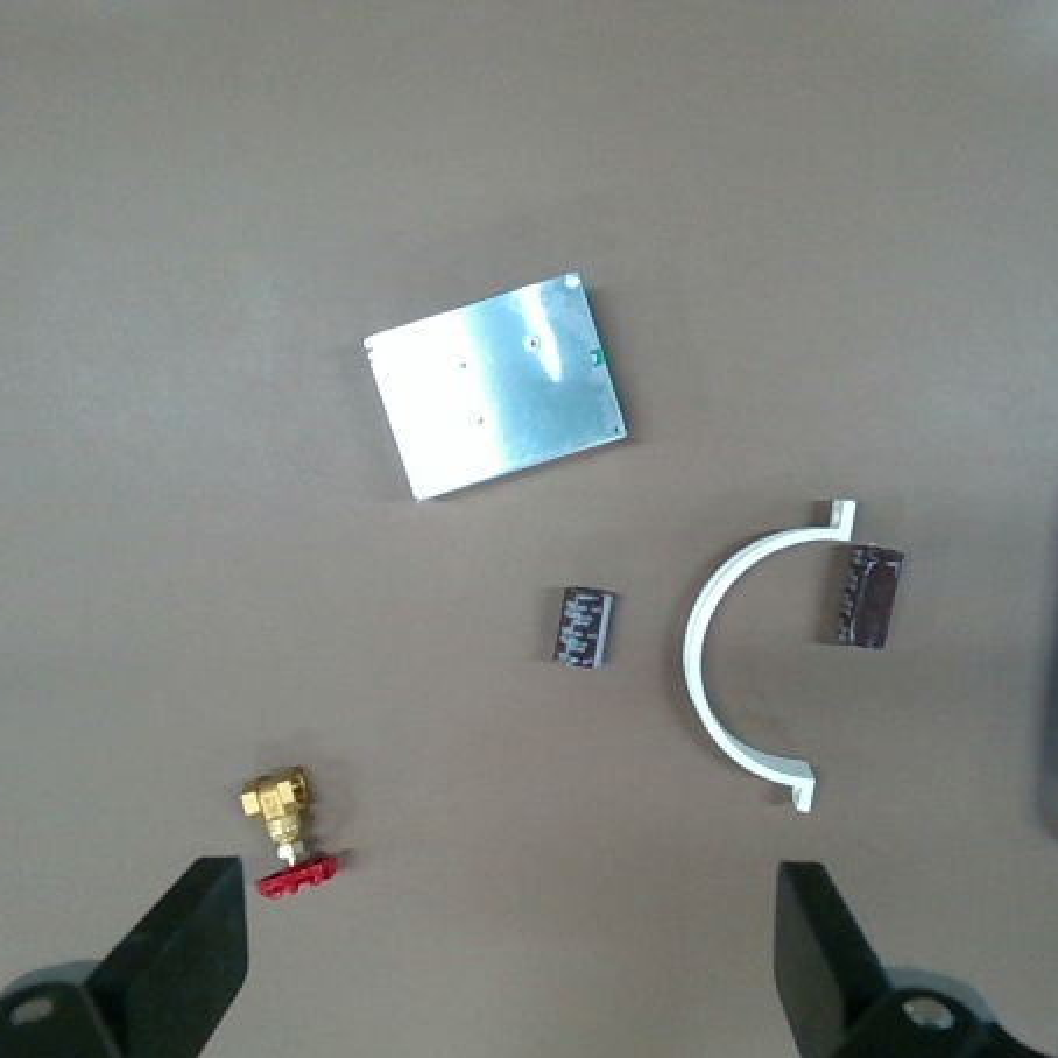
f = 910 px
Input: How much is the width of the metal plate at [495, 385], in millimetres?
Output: I'd put it at 128 millimetres.
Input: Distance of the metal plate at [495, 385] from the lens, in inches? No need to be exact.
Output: 21 inches or so.
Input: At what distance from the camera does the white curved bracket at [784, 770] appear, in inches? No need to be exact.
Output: Estimated at 23 inches.
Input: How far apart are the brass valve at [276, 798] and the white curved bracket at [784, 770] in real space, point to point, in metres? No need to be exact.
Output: Around 0.32 metres.
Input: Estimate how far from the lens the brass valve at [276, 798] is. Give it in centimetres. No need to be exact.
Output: That's 57 centimetres.
